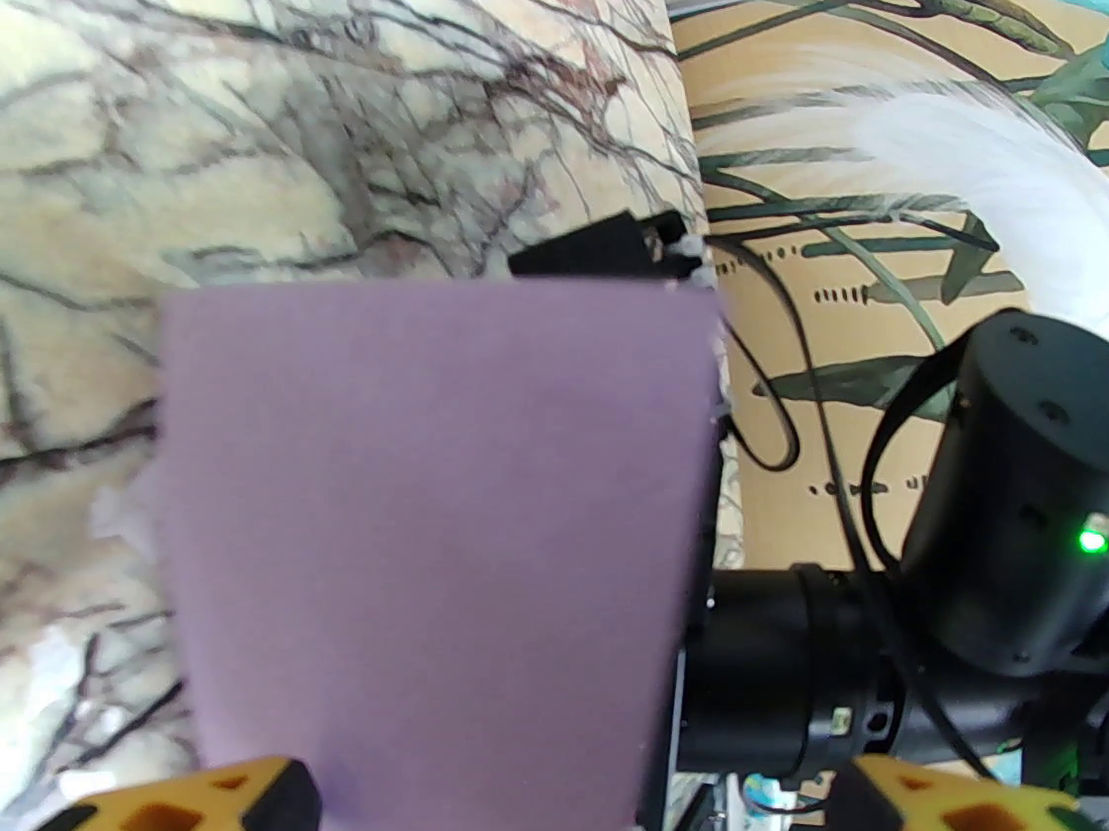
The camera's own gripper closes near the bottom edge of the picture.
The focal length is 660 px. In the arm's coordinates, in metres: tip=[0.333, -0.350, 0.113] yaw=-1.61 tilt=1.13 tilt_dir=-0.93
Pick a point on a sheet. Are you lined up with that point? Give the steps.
Sheet: at (436, 544)
Going straight down, the gripper lands at: (191, 682)
Error right in the picture: about -0.011 m (measured in the arm's xy plane; from this camera angle, the point appears right of the landing spot)
Error up in the picture: about 0.036 m
Picture right, in the arm's axes = (cos(yaw), sin(yaw)) = (cos(-1.61), sin(-1.61)) = (-0.039, -0.999)
Picture up, in the arm's axes = (-sin(yaw), cos(yaw)) = (0.999, -0.039)
Move = error right * picture right + error up * picture up = -0.011 * (-0.039, -0.999) + 0.036 * (0.999, -0.039) = (0.036, 0.010) m
Goal = tip + move = (0.333, -0.350) + (0.036, 0.010) = (0.369, -0.340) m
Length of the move = sqrt(0.036^2 + 0.010^2) = 0.037 m
Lined up (within 0.02 m)? 0.037 >= 0.02, so no
